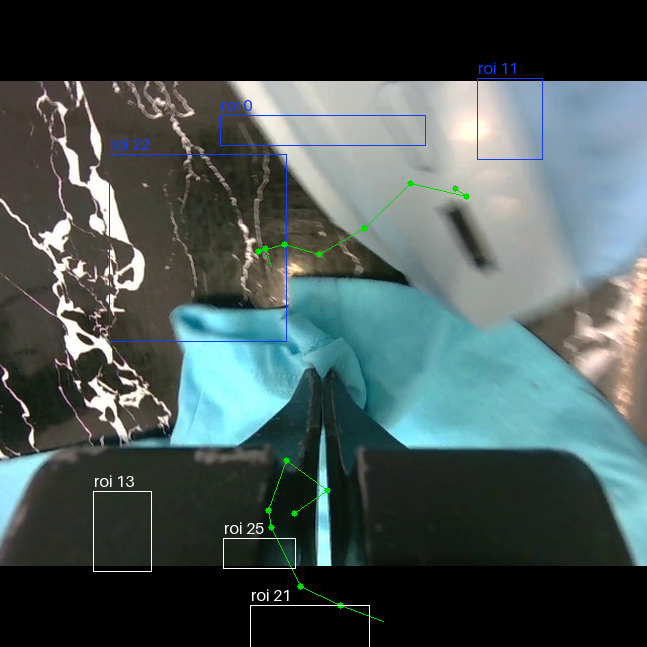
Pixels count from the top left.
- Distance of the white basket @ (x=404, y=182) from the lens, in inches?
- The camera is separated from the white basket @ (x=404, y=182) by 2.2 in.
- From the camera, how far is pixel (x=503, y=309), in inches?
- In camera coordinates, pixel (x=503, y=309) has a depth of 2.8 in.
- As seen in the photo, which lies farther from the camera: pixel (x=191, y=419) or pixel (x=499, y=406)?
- Between pixel (x=191, y=419) and pixel (x=499, y=406), the greater distance from the camera belongs to pixel (x=191, y=419).
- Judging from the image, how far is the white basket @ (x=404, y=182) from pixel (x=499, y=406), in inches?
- Measured in 3D, the distance from the white basket @ (x=404, y=182) to pixel (x=499, y=406) is 4.6 in.
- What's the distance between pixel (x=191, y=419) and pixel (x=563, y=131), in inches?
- A string stretched from pixel (x=191, y=419) to pixel (x=563, y=131) would measure 6.8 in.
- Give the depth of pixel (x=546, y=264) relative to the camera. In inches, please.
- Pixel (x=546, y=264) lies at roughly 2.6 in from the camera.
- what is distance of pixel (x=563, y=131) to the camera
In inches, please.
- Pixel (x=563, y=131) sits 2.1 in from the camera.
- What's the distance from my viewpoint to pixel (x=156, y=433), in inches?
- From the viewpoint of this photo, pixel (x=156, y=433) is 8.0 in away.
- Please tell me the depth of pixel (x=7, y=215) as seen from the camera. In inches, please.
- The distance between the lens and pixel (x=7, y=215) is 7.0 in.
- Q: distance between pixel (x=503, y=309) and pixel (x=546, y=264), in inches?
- The straight-line distance between pixel (x=503, y=309) and pixel (x=546, y=264) is 0.4 in.
